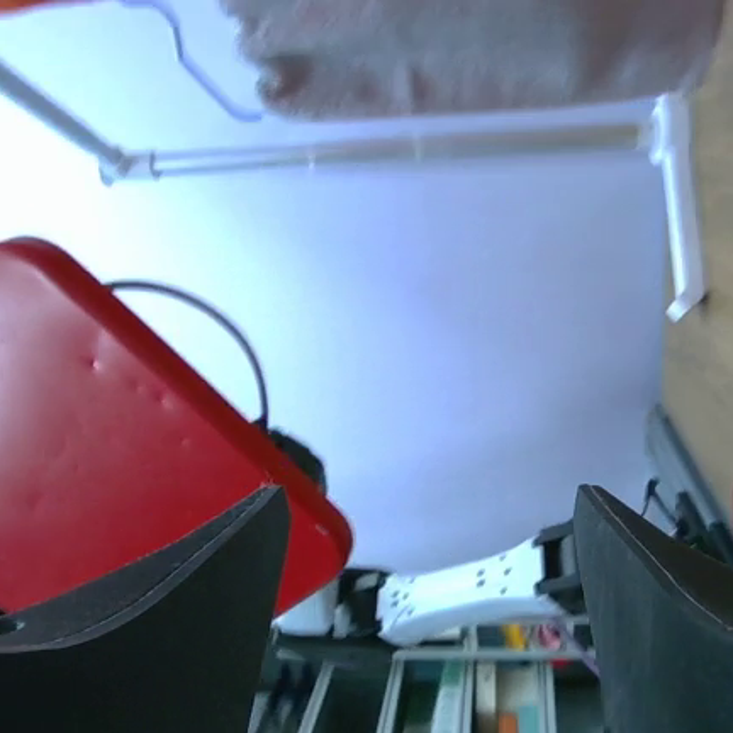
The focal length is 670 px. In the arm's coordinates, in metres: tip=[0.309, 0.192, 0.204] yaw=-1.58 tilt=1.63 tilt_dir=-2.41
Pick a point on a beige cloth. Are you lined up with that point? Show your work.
Beige cloth: at (336, 58)
Spot straight below the gripper: right of the image
Error right in the image ≈ 0.189 m (measured parallel to the ground, though from here the point appears left of the landing spot)
Error up in the image ≈ -0.190 m
Image right, in the arm's axes = (cos(yaw), sin(yaw)) = (cos(-1.58), sin(-1.58)) = (-0.009, -1.000)
Image up, in the arm's axes = (-sin(yaw), cos(yaw)) = (1.000, -0.009)
Move = error right × image right + error up × image up = 0.189 × (-0.009, -1.000) + (-0.190) × (1.000, -0.009) = (-0.192, -0.187) m
Target = tip + move = (0.309, 0.192) + (-0.192, -0.187) = (0.117, 0.005) m
Distance to move = √((-0.192)² + (-0.187)²) = 0.268 m
Lined up (within 0.02 m)? 0.268 ≥ 0.02, so no
